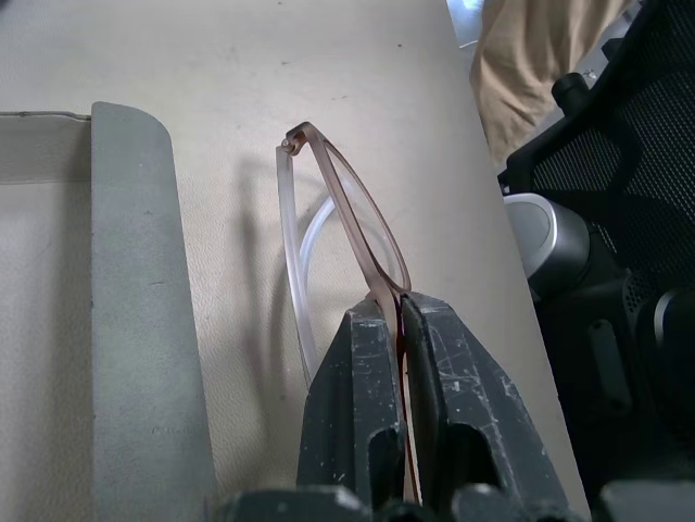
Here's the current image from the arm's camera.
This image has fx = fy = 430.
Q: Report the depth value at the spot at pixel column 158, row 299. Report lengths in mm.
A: About 98 millimetres.
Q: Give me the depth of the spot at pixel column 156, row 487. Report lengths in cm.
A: I'd estimate 8.0 centimetres.
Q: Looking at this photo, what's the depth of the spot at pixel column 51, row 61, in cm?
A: The camera is 16.1 centimetres from the spot at pixel column 51, row 61.
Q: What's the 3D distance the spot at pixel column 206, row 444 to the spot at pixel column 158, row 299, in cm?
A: The distance is about 3.4 centimetres.
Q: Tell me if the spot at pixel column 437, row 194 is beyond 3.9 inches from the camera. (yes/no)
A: Yes
